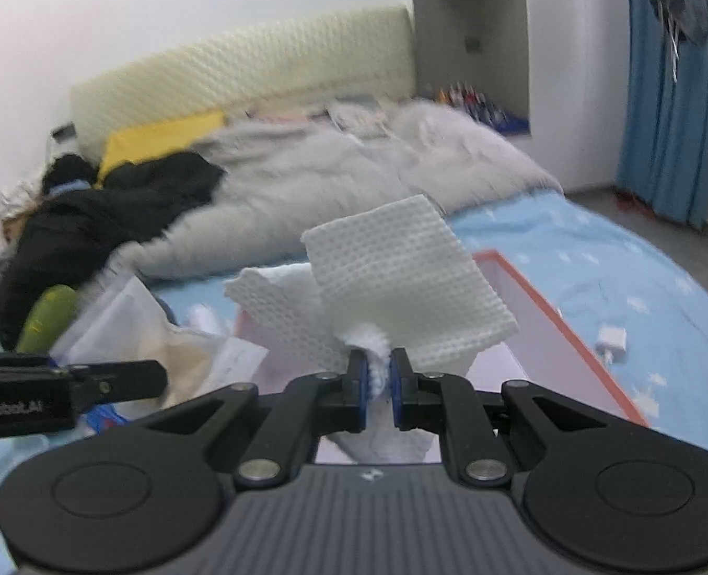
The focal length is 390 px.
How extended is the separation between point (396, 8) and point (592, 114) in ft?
3.818

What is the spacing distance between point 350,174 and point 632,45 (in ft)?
6.152

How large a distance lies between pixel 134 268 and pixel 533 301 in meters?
0.652

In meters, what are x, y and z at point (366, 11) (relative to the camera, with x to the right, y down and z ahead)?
(0.042, -1.347, 1.558)

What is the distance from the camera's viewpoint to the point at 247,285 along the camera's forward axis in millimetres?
140

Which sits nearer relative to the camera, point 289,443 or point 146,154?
point 289,443

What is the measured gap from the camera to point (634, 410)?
0.220 m

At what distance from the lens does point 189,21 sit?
58.40 inches

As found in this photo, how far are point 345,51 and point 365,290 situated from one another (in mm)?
1894

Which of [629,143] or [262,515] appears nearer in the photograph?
[262,515]

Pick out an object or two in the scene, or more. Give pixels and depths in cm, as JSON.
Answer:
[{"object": "white textured cloth", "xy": [404, 287], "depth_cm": 14.5}, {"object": "green plush", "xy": [46, 319], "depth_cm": 40.0}, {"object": "white charger", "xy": [611, 339], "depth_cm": 41.1}]

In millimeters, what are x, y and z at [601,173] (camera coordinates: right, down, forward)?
(1416, -643, 1832)

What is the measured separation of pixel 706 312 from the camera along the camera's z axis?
422mm

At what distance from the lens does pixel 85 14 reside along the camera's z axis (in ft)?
4.227

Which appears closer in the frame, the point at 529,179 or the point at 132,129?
the point at 529,179

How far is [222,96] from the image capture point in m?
1.658

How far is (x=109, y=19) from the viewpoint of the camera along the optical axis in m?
1.353

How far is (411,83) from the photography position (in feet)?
5.844
